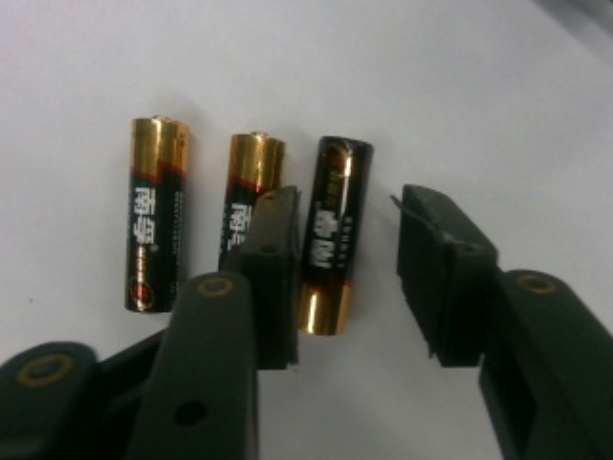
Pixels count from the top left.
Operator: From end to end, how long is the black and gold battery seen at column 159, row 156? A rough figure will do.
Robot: Approximately 0.05 m.
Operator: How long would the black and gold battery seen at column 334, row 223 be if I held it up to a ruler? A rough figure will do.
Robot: Approximately 0.05 m.
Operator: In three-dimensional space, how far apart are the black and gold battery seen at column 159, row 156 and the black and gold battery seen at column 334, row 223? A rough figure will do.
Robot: Approximately 0.05 m.
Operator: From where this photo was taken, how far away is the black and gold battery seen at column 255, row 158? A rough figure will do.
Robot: Approximately 0.10 m.
